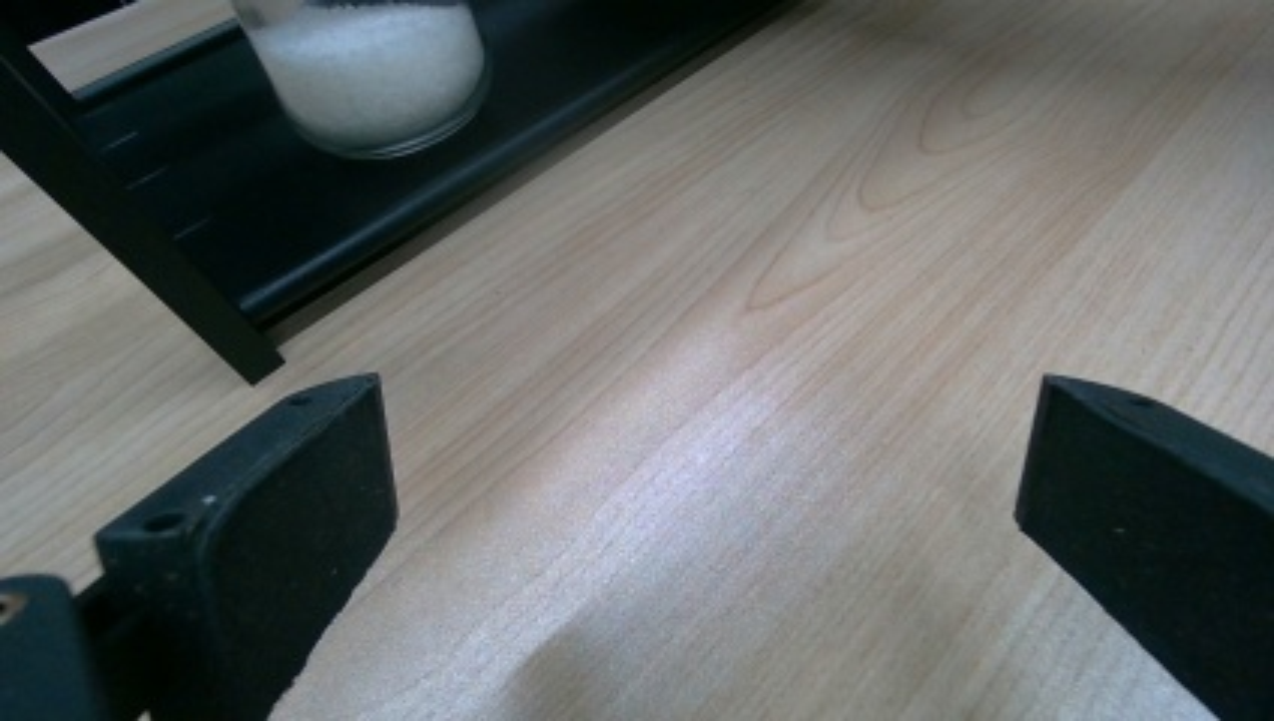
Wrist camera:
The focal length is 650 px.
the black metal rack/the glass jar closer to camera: glass jar
